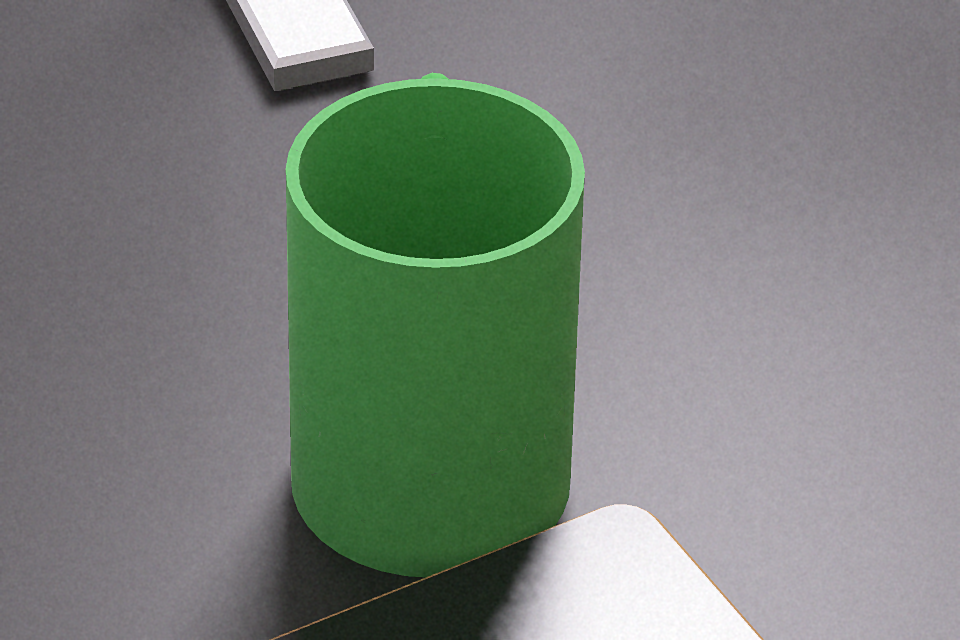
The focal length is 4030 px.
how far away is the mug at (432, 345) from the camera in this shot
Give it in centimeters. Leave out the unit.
95.4
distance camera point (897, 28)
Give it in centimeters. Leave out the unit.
118.0
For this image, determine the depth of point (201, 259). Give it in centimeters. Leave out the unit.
109.6
